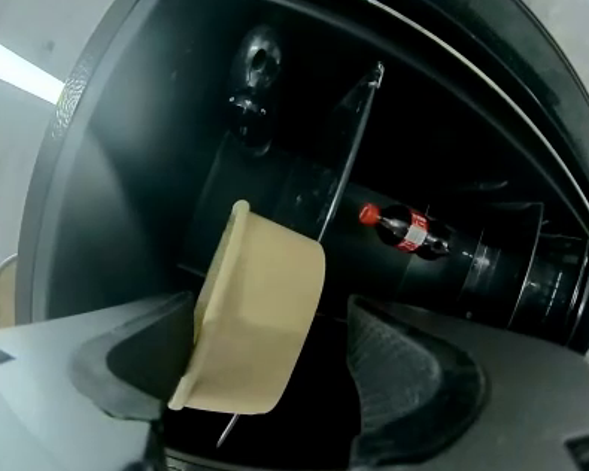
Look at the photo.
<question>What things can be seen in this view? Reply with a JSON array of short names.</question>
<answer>["cream tub or bowl", "dark drink bottle", "black bin or compartment", "clear divider", "gripper fingers"]</answer>
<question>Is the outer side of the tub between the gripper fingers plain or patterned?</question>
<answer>It is plain, with no visible pattern or printing.</answer>
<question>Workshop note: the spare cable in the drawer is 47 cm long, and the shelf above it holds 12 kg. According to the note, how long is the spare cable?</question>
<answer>47 cm</answer>
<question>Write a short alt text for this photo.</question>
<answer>A gripper's view of a pale tub and a small drink bottle inside a dark, shiny-walled space.</answer>
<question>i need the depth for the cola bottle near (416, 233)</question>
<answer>I'd estimate 30 centimetres.</answer>
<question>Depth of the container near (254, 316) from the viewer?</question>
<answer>Around 9 centimetres.</answer>
